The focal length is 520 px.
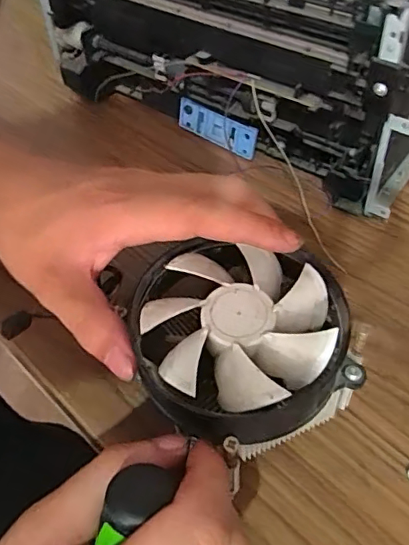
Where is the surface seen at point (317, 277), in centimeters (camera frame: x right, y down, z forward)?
(5.2, 0.2, 24.0)

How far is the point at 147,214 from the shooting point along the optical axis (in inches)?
8.96

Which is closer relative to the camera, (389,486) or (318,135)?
(389,486)

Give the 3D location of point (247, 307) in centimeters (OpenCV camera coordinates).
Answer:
(1.9, 1.4, 23.2)

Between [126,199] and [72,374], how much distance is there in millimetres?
109

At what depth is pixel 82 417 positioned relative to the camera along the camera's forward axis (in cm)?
27.7

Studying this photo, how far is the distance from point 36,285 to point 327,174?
0.220 m

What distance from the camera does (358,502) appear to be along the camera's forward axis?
244 mm

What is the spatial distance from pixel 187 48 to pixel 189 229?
173 millimetres

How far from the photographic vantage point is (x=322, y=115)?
1.061 feet

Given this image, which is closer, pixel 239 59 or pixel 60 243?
pixel 60 243

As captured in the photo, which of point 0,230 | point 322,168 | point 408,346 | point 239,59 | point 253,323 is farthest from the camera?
point 322,168

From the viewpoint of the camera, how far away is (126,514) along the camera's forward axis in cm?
17.2

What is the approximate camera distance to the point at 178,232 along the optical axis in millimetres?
228

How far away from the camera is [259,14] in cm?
29.6

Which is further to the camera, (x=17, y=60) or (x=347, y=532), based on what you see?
(x=17, y=60)

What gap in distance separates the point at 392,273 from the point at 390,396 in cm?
8.2

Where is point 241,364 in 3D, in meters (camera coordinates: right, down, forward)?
(0.015, 0.036, 0.216)

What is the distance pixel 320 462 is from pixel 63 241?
0.157 meters

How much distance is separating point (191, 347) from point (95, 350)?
0.043 m

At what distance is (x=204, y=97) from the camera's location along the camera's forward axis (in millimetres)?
371

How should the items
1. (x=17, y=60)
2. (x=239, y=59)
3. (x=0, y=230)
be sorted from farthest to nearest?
(x=17, y=60), (x=239, y=59), (x=0, y=230)

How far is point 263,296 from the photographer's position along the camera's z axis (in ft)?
0.768
